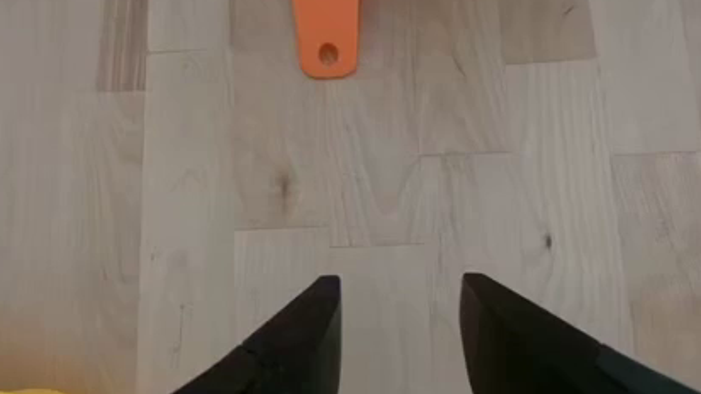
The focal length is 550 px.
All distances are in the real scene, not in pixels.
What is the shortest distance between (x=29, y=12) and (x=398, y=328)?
25.9 centimetres

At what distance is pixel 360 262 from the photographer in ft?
0.862

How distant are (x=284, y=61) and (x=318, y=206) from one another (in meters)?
0.079

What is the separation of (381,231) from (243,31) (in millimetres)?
129

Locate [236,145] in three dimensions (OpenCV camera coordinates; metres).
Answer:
(-0.058, -0.026, 0.277)

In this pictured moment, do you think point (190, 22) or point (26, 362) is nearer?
point (26, 362)

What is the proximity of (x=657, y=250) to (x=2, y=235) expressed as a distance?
0.321 meters

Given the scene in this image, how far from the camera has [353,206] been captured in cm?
26.9

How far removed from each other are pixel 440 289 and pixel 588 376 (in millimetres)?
196

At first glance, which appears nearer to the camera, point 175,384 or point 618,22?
point 175,384

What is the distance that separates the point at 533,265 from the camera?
260mm

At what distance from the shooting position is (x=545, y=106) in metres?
0.275

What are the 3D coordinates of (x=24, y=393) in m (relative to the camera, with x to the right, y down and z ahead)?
(-0.146, 0.088, 0.240)

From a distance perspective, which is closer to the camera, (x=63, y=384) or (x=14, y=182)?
(x=63, y=384)

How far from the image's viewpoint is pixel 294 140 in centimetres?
27.6

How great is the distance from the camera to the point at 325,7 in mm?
273

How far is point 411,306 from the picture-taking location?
0.846 ft

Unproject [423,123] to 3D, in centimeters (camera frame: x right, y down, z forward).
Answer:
(3.6, -3.7, 27.6)

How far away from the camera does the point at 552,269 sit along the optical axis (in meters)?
0.259

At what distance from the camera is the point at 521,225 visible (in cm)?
26.4

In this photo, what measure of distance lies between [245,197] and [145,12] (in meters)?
0.118
